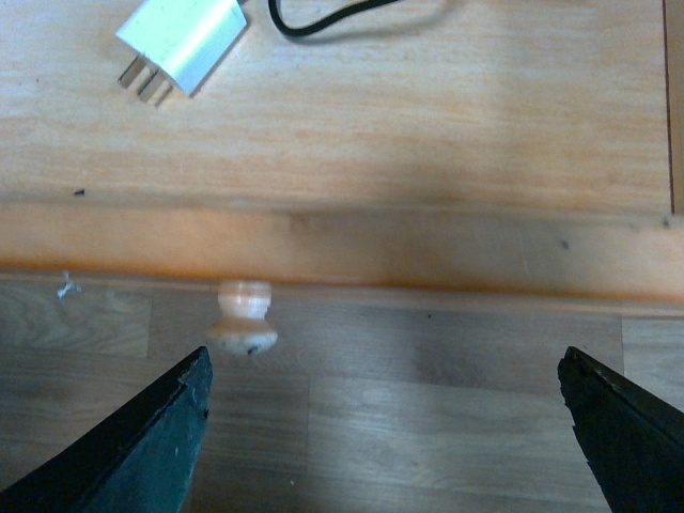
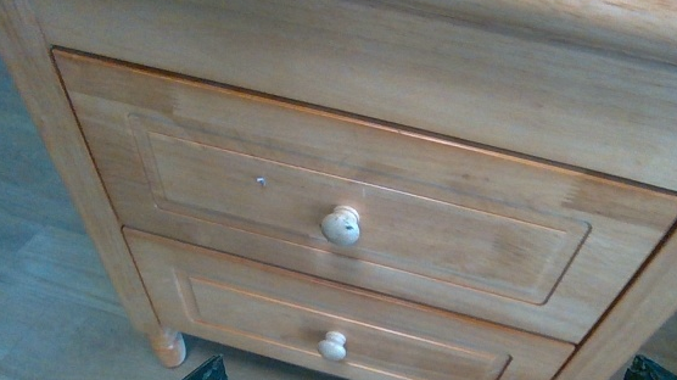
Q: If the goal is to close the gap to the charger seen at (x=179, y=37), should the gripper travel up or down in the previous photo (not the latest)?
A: up
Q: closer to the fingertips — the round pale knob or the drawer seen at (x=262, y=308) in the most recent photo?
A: round pale knob
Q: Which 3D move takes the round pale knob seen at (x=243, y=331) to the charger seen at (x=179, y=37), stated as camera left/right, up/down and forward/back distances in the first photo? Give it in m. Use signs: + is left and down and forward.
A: (+0.038, -0.121, +0.042)
